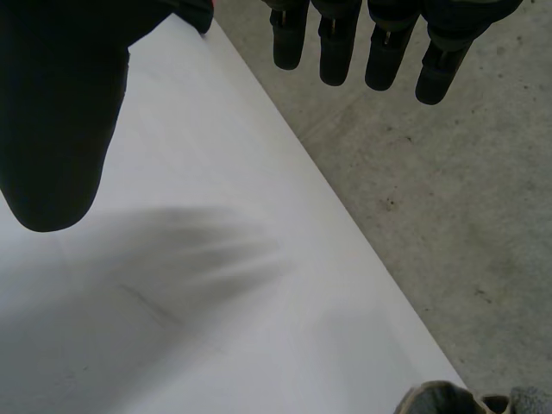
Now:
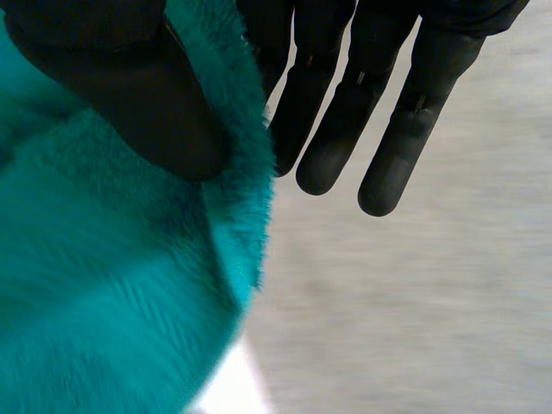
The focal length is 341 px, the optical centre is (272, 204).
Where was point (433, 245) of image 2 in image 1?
out of view
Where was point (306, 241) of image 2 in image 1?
[483, 221]
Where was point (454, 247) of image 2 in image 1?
out of view
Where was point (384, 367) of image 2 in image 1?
out of view
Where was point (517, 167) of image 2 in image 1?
out of view
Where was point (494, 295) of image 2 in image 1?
out of view
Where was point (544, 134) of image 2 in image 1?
out of view
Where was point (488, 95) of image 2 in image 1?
out of view
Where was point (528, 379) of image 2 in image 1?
out of view
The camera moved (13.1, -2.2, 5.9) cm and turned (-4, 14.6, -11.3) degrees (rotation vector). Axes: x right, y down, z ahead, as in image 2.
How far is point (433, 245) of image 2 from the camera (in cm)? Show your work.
Match in image 1: out of view, so can't triangulate
Depth ≈ 51.3 cm
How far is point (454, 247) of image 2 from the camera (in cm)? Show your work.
Match in image 1: out of view, so can't triangulate
Depth ≈ 50.5 cm
